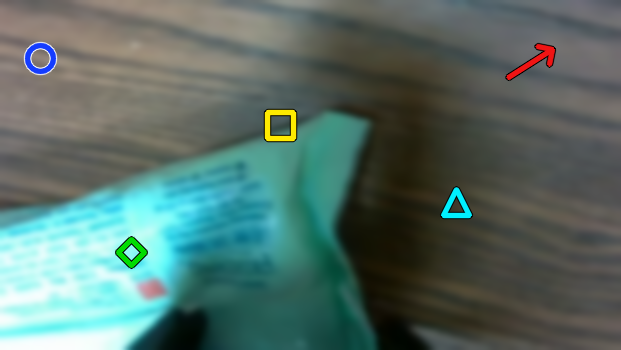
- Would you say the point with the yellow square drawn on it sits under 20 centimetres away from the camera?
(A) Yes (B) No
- A
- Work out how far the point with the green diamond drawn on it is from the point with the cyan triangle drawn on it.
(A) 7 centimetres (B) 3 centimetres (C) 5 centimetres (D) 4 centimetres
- A
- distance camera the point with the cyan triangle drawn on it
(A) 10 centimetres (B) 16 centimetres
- A
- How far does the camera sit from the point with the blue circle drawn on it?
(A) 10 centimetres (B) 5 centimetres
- A
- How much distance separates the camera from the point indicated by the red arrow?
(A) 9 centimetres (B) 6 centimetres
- A
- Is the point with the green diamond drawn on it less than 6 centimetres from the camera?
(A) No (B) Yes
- A
